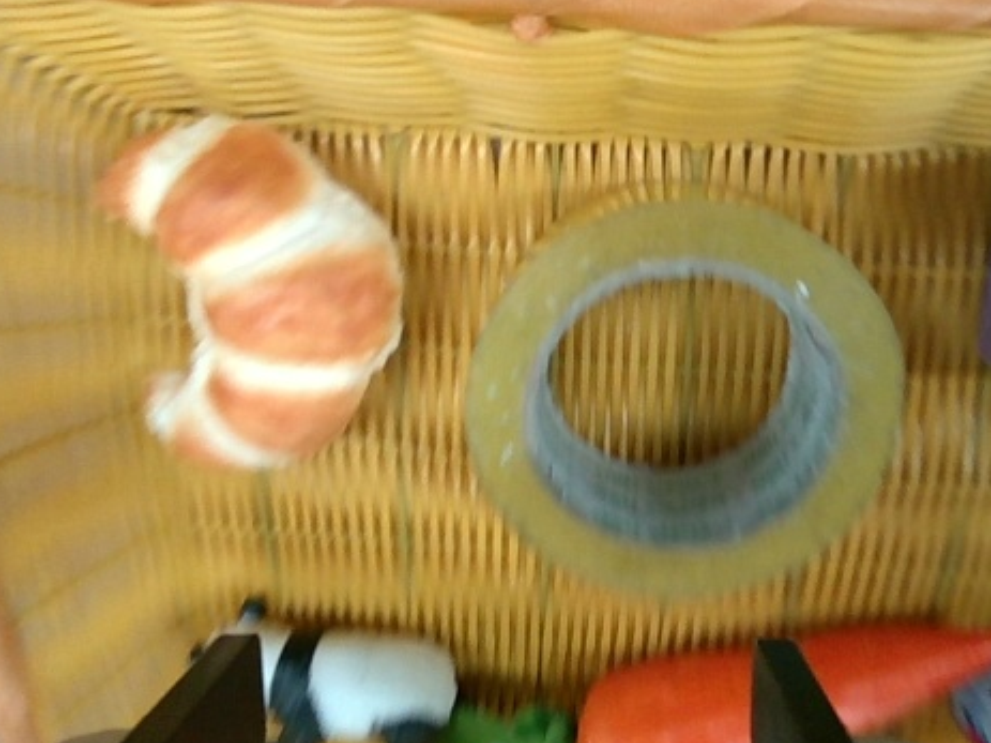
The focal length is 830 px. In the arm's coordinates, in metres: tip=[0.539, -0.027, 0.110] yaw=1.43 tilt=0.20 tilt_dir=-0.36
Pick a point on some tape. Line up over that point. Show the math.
Tape: at (726, 523)
Spot straight below the gripper: (531, 533)
Offset right in the picture: about 0.055 m
Offset up in the picture: about -0.002 m
Picture right, in the arm's axes = (cos(yaw), sin(yaw)) = (cos(1.43), sin(1.43)) = (0.140, 0.990)
Picture up, in the arm's axes = (-sin(yaw), cos(yaw)) = (-0.990, 0.140)
Move = offset right * picture right + offset up * picture up = 0.055 * (0.140, 0.990) + (-0.002) * (-0.990, 0.140) = (0.010, 0.054) m
Target = tip + move = (0.539, -0.027) + (0.010, 0.054) = (0.549, 0.027) m
Distance to move = sqrt(0.010^2 + 0.054^2) = 0.055 m
Lined up before moving (within 0.02 m)? 0.055 >= 0.02, so no
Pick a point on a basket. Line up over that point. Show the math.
Basket: at (863, 105)
Spot straight below the gripper: (531, 533)
Offset right in the picture: about 0.087 m
Offset up in the picture: about 0.110 m
Picture right, in the arm's axes = (cos(yaw), sin(yaw)) = (cos(1.43), sin(1.43)) = (0.140, 0.990)
Picture up, in the arm's axes = (-sin(yaw), cos(yaw)) = (-0.990, 0.140)
Move = offset right * picture right + offset up * picture up = 0.087 * (0.140, 0.990) + 0.110 * (-0.990, 0.140) = (-0.097, 0.102) m
Target = tip + move = (0.539, -0.027) + (-0.097, 0.102) = (0.442, 0.075) m
Distance to move = sqrt((-0.097)^2 + 0.102^2) = 0.141 m
Lined up before moving (within 0.02 m)? 0.141 >= 0.02, so no
